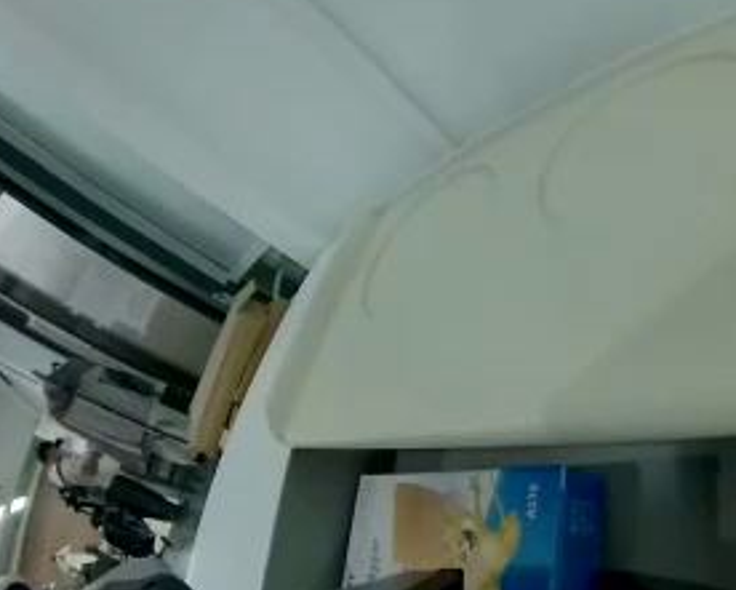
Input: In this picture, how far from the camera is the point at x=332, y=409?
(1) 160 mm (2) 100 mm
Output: (1)
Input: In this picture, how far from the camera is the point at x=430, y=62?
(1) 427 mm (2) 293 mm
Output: (1)
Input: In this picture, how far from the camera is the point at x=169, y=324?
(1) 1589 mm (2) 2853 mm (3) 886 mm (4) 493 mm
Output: (2)
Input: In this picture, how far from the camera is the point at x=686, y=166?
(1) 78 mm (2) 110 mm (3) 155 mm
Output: (1)
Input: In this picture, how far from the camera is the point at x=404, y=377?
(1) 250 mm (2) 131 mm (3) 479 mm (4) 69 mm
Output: (2)
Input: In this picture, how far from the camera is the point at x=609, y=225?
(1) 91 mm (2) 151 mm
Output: (1)
